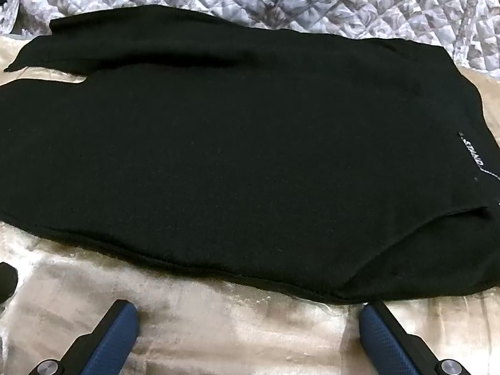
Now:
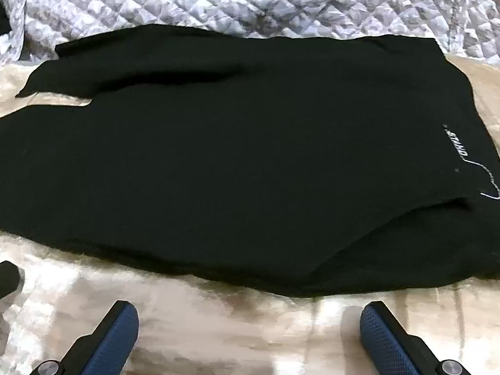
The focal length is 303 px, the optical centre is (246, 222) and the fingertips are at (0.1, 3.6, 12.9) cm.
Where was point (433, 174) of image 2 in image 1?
[454, 182]
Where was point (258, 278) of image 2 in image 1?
[284, 283]
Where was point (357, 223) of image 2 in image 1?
[388, 227]
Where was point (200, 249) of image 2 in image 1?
[216, 246]
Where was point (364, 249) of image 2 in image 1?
[397, 254]
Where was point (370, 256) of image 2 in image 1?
[404, 261]
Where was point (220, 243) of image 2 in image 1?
[239, 240]
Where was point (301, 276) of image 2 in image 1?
[336, 282]
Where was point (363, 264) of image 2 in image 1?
[397, 270]
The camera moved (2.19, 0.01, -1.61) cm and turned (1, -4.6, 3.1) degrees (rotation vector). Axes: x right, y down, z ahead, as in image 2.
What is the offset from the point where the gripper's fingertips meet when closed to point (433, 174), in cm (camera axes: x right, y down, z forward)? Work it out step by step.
Same point in image 1: (454, 182)
Lens distortion: too large to triangulate
Depth by eye ~ 15.1 cm
Right of the camera ~ 10.9 cm
Down from the camera ~ -2.8 cm
Offset = (right, down, depth) - fingertips = (10.9, -2.8, 15.1) - (0.1, 3.6, 12.9) = (10.8, -6.4, 2.2) cm
If I closed now, would that point be between the fingertips? no
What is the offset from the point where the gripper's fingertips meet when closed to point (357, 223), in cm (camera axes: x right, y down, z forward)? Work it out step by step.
Same point in image 1: (388, 227)
Lens distortion: too large to triangulate
Depth by eye ~ 13.4 cm
Right of the camera ~ 5.2 cm
Down from the camera ~ 0.0 cm
Offset = (right, down, depth) - fingertips = (5.2, 0.0, 13.4) - (0.1, 3.6, 12.9) = (5.1, -3.6, 0.5) cm
If I closed now, would that point be between the fingertips? no
